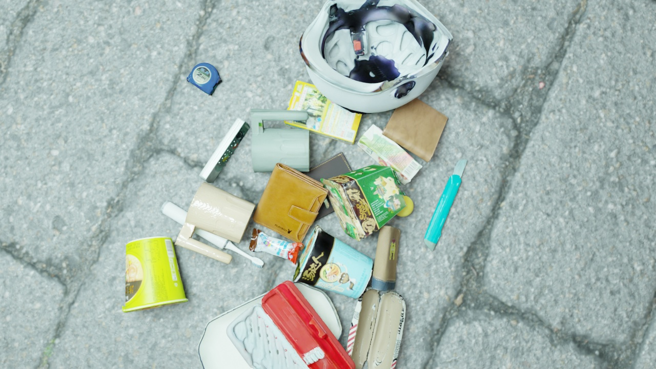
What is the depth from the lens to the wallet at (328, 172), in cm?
89.5
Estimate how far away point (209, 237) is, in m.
0.877
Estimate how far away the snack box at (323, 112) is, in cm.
89.9
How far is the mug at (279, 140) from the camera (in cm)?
85.9
